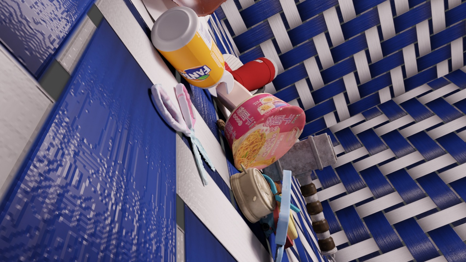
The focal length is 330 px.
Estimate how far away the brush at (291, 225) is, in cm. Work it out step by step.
Edge pixels: (276, 201), (286, 248)
True size parallel to the image plane ~ 12.0 cm
Size in pixels = sqrt((286 - 276)**2 + (248 - 201)**2) = 48 px
Depth = focal length * true size / size in pixels = 330 * 12.0 / 48 = 82.5 cm
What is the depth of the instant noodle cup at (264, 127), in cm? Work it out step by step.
Edge pixels: (223, 130), (303, 129)
True size parallel to the image plane ~ 16.6 cm
Size in pixels = sqrt((303 - 223)**2 + (130 - 129)**2) = 80 px
Depth = focal length * true size / size in pixels = 330 * 16.6 / 80 = 68.5 cm
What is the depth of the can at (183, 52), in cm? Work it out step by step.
Edge pixels: (161, 14), (221, 79)
True size parallel to the image plane ~ 14.8 cm
Size in pixels = sqrt((221 - 161)**2 + (79 - 14)**2) = 88 px
Depth = focal length * true size / size in pixels = 330 * 14.8 / 88 = 55.5 cm
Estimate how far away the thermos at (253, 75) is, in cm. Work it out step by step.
Edge pixels: (225, 69), (277, 74)
True size parallel to the image plane ~ 15.5 cm
Size in pixels = sqrt((277 - 225)**2 + (74 - 69)**2) = 52 px
Depth = focal length * true size / size in pixels = 330 * 15.5 / 52 = 98.4 cm
